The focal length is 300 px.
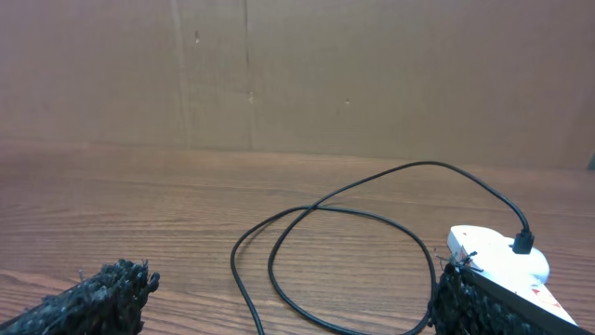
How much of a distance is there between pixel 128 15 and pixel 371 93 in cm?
48.9

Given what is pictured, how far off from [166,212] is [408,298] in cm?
34.1

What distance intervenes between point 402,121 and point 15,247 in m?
0.63

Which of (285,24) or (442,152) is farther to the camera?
(442,152)

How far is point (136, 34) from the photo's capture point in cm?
58.6

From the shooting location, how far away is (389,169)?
1.897ft

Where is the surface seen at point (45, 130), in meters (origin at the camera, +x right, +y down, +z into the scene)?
(-0.586, -0.083, 0.700)

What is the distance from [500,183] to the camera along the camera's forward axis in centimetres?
53.3

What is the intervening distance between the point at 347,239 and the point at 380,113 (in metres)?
0.30

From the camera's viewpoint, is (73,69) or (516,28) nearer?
(516,28)

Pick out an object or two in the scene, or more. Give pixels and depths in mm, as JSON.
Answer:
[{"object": "cardboard wall", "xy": [280, 74], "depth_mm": 584}, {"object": "strip", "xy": [493, 253], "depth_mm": 292}]

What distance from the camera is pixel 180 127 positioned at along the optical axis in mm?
654

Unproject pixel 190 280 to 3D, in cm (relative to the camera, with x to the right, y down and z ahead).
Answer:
(-11.5, 12.5, 32.9)

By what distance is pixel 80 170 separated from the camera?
0.56 m

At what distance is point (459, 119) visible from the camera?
57.6 centimetres

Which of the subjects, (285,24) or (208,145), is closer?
(285,24)

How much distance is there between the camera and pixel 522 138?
1.884 ft

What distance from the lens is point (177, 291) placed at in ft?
1.03
